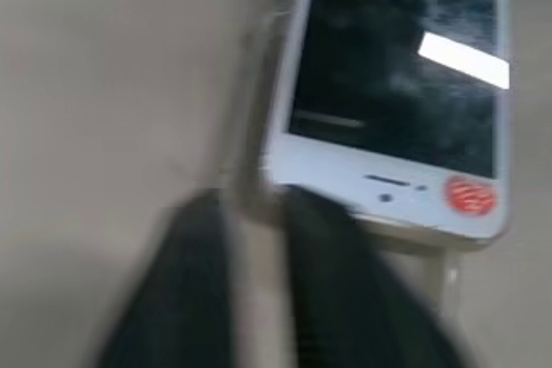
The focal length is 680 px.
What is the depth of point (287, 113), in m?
0.163
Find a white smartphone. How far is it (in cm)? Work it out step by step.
Location: (390, 103)
Edges: (287, 33), (508, 70)
Size in pixels = sqrt((508 - 287)^2 + (70 - 33)^2) = 224 px
Real size ≈ 5.6 cm
Depth = focal length * real size / size in pixels = 680 * 5.6 / 224 = 17.0 cm
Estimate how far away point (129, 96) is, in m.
0.184
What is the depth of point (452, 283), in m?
0.153
